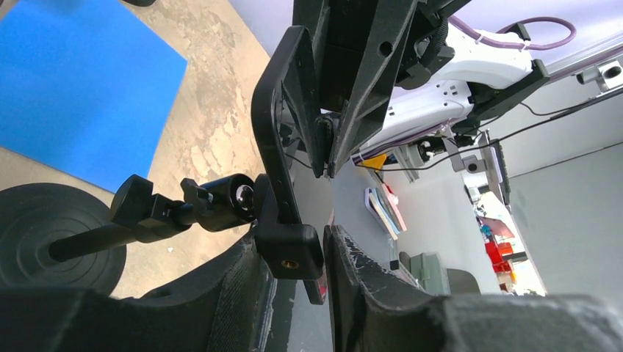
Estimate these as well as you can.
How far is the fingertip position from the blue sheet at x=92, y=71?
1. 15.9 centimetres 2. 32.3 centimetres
2
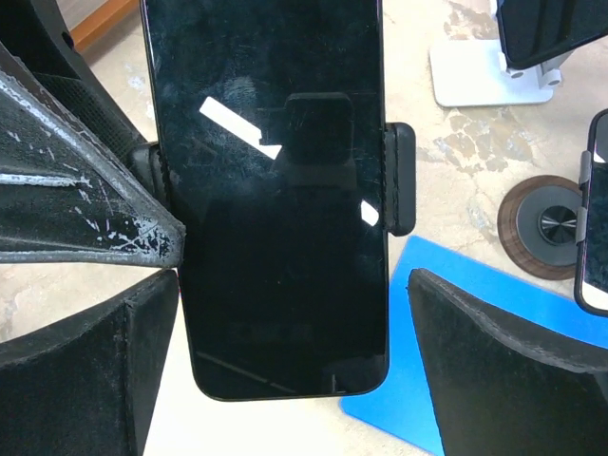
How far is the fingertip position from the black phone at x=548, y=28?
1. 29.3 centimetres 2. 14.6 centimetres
1
